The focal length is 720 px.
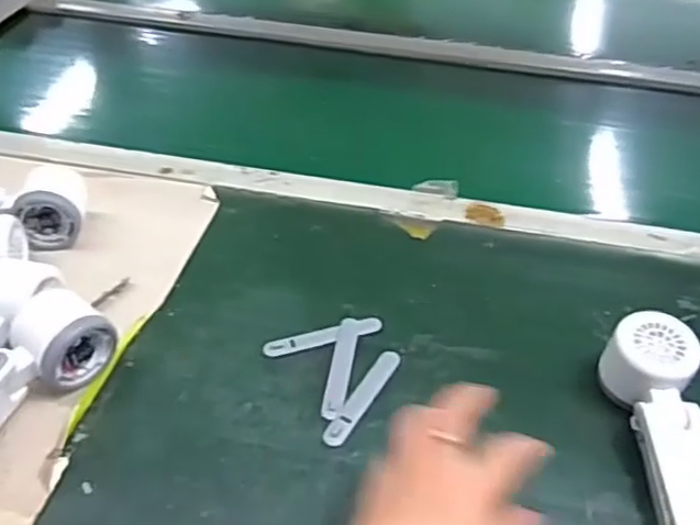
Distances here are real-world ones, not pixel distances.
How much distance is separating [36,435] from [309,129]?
1696 mm

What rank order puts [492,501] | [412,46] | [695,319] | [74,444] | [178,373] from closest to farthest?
[492,501], [74,444], [178,373], [695,319], [412,46]

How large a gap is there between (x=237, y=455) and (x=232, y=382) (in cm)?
6.4

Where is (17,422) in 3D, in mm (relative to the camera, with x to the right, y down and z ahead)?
(-232, 111, 498)

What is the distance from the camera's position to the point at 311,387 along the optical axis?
53.4 centimetres

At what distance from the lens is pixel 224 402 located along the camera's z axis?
52.6 cm

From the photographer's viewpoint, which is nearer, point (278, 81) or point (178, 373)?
point (178, 373)

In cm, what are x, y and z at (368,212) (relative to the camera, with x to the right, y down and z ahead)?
(1.8, -4.8, 68.8)

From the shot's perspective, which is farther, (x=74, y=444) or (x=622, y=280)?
(x=622, y=280)

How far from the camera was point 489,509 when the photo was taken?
0.367 meters

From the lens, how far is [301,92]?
203.7 centimetres

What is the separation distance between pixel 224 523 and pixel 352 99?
1.647m

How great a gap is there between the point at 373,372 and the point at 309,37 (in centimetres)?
152.2

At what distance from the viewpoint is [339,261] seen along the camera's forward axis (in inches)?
25.21

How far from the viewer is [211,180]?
28.15 inches

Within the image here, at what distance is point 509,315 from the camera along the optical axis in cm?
59.6

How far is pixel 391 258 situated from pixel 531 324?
5.39 inches

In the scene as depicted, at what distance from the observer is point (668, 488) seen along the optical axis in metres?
0.451

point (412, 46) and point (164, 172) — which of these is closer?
point (164, 172)

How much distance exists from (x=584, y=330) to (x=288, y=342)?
0.790ft

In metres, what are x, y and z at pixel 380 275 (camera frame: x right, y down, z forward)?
(0.027, 0.011, 0.632)

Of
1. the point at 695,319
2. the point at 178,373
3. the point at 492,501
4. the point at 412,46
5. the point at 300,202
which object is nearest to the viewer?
the point at 492,501

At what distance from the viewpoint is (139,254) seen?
0.640 metres
